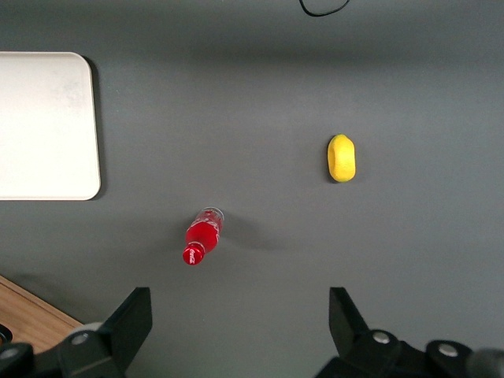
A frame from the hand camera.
Tell me the distance between the camera and the red bottle. Give it in metres.
=> 0.455
I need the length of the yellow lemon. Give it in metres.
=> 0.086
Looking at this photo, what's the depth of the cabinet (metres)?
=> 0.578
narrower than 0.07 metres, the yellow lemon?
=> yes
Camera distance of the yellow lemon (metres)?
=> 0.531
For this image, determine the depth of the white tray. Give it in metres.
=> 0.564
